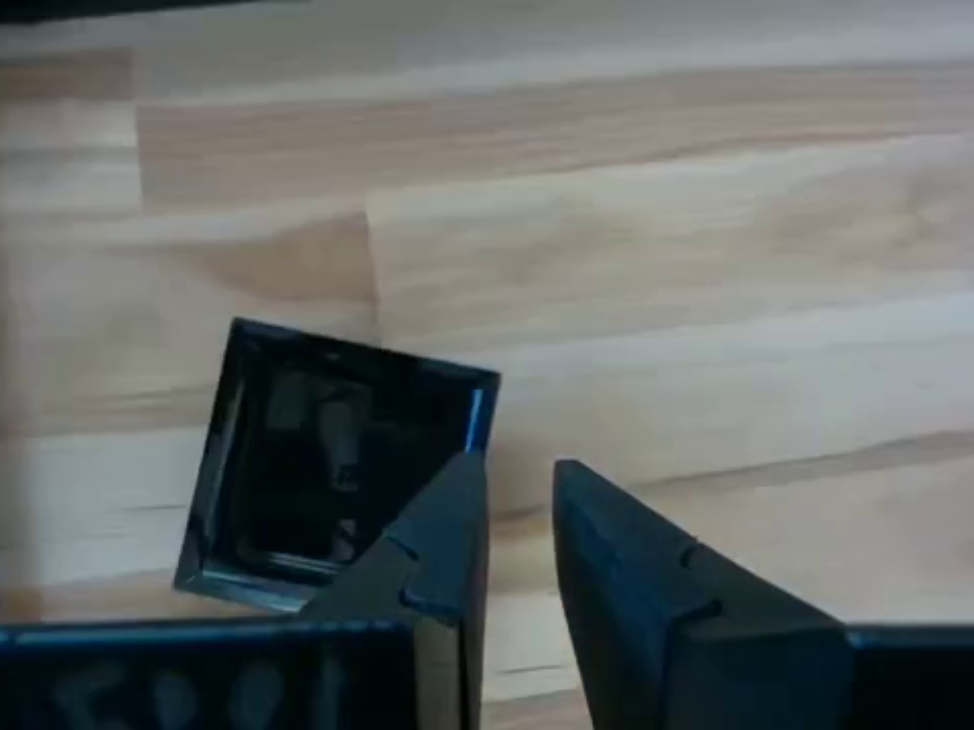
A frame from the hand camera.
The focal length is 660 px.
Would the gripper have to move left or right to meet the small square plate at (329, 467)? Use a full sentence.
To bring the tool in line with the small square plate at (329, 467), nudge it left.
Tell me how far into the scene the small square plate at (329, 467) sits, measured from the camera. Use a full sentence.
From the look of it, the small square plate at (329, 467) is 15.6 centimetres from the camera.
